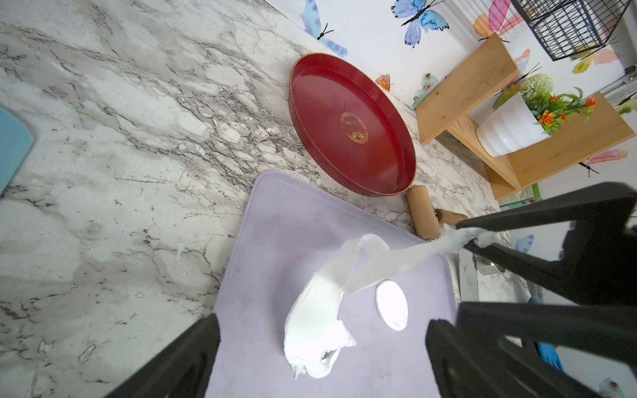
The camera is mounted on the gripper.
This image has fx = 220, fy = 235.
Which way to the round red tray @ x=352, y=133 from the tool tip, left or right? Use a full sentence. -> In the photo, the round red tray @ x=352, y=133 is found to the right of the gripper.
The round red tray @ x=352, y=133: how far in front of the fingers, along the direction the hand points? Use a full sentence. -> The forward offset of the round red tray @ x=352, y=133 from the gripper's fingertips along the tool axis is 38.5 cm.
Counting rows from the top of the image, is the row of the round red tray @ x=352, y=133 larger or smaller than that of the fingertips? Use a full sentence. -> The row number is smaller for the round red tray @ x=352, y=133.
